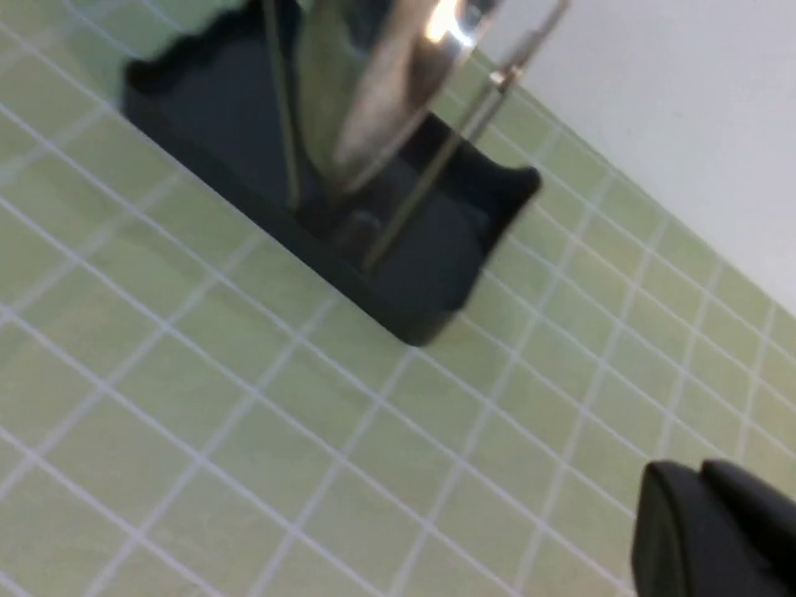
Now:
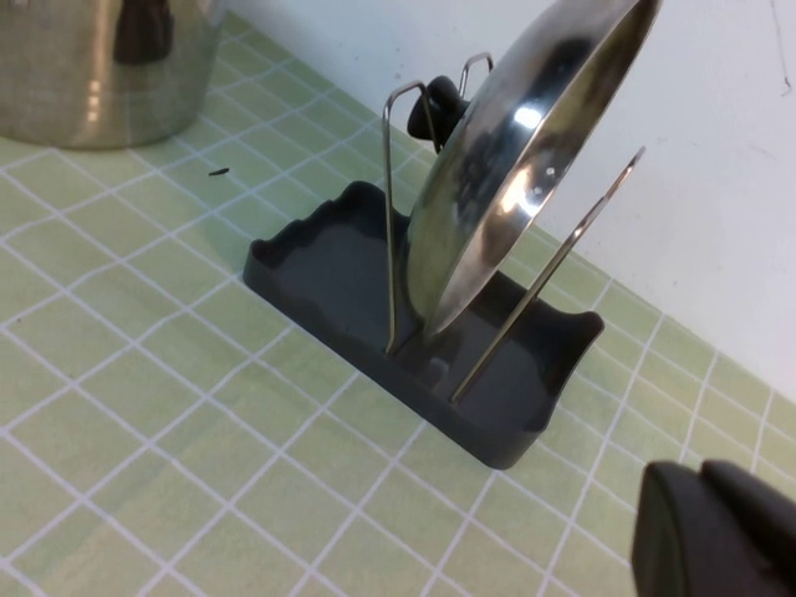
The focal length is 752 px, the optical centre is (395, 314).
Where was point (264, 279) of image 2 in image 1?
[146, 110]
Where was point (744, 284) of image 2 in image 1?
[704, 141]
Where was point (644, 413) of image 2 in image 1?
[580, 282]
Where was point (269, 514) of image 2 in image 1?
[148, 399]
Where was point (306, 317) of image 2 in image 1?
[202, 163]
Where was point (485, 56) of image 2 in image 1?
out of view
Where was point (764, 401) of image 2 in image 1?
[711, 270]
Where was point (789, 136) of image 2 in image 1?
out of view
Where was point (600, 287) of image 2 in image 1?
[548, 134]
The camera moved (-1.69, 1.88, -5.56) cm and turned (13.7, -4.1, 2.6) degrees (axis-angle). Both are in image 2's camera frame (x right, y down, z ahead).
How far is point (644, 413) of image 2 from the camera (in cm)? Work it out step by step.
Match in image 1: (580, 282)
Lens distortion: small
Corrected for the turn = (580, 282) rotated by (-13.7, 4.1, -2.6) degrees = (645, 455)
Parallax in y = 455 − 413 = 42 px
Pixels from centre = 455 − 314 = 141 px
Depth = (focal length × move down − pixels from centre × move ahead) ÷ parallax = (752 × 1.88 − 141 × (-5.56)) ÷ 42 = (1413.76 − (-783.96)) ÷ 42 = 2197.72 ÷ 42 = 52.3 cm
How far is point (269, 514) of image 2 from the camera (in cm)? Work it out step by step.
Match in image 1: (148, 399)
Lens distortion: small
Corrected for the turn = (148, 399) rotated by (-13.7, 4.1, -2.6) degrees = (202, 597)
Parallax in y = 597 − 514 = 83 px
Pixels from centre = 597 − 314 = 283 px
Depth = (focal length × move down − pixels from centre × move ahead) ÷ parallax = (752 × 1.88 − 283 × (-5.56)) ÷ 83 = (1413.76 − (-1573.48)) ÷ 83 = 2987.24 ÷ 83 = 36.0 cm
